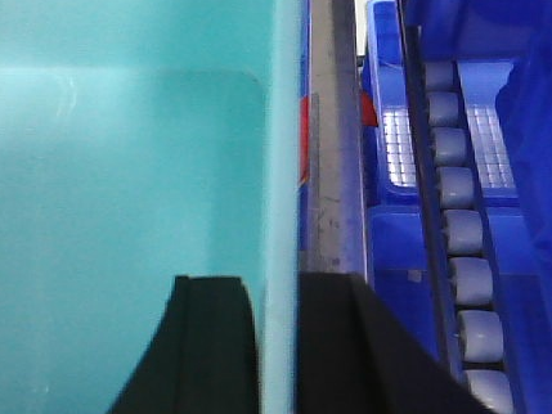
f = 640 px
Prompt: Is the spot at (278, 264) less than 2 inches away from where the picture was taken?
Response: no

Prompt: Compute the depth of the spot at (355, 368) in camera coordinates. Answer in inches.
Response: It's 3.7 inches away.

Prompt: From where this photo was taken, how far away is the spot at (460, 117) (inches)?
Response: Close to 19.3 inches.

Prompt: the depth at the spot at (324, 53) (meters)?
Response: It's roughly 0.474 meters from the lens.

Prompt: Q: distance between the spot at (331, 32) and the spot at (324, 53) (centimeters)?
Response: About 2.3 centimeters apart.

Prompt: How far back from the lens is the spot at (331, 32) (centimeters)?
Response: Approximately 48.6 centimeters.

